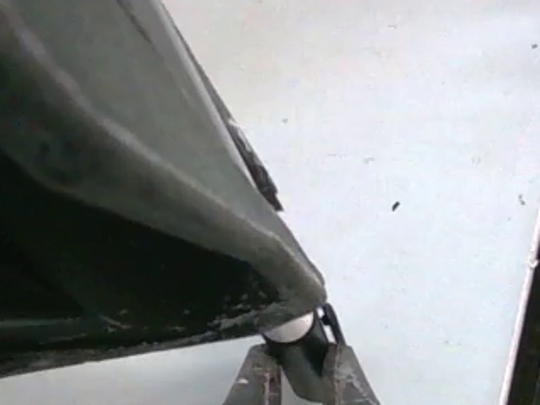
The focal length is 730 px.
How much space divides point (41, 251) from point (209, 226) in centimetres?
1.4

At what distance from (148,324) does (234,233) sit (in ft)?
0.065

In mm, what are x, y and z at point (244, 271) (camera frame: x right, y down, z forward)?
(-3, 8, 80)

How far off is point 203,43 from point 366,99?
0.205 feet

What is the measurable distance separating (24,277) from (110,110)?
2.4 cm

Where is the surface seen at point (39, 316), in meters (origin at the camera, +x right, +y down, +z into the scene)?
(-0.022, 0.011, 0.070)

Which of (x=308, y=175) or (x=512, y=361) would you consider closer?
(x=512, y=361)

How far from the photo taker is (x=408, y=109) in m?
0.192

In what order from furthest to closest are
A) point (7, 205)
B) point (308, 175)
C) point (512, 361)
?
point (308, 175)
point (512, 361)
point (7, 205)

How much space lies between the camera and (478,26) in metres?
0.198

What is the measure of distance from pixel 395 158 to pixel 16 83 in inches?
5.98

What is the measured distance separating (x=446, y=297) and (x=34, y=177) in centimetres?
12.7

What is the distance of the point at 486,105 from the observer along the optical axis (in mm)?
184

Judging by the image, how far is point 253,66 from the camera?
0.222 meters

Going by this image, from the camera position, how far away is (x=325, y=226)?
0.183m

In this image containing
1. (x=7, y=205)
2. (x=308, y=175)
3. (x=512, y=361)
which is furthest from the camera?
(x=308, y=175)

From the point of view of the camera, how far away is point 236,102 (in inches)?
8.54

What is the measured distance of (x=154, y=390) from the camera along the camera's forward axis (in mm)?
178

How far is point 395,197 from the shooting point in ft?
0.590

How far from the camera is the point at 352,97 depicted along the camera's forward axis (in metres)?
0.201

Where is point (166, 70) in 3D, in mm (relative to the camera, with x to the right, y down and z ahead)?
(-8, -10, 59)

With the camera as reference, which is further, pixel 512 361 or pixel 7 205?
pixel 512 361
